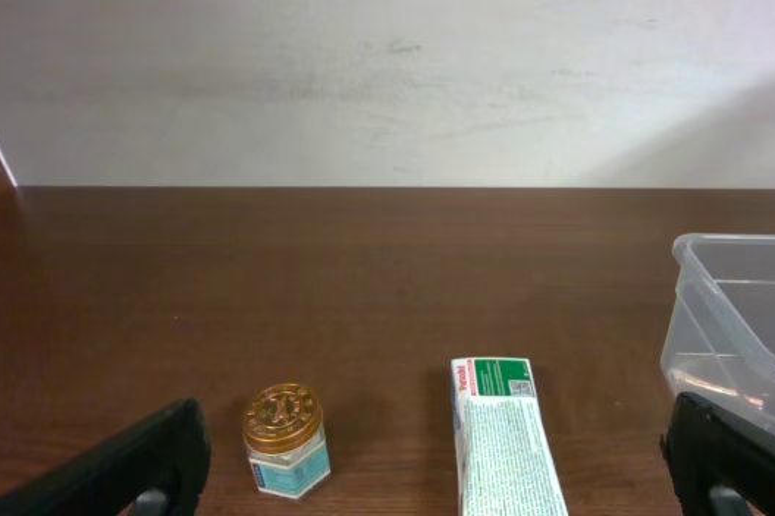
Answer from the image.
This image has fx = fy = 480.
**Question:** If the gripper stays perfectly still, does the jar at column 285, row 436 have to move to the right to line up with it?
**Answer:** yes

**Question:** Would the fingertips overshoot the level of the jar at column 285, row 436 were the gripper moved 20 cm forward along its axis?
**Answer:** yes

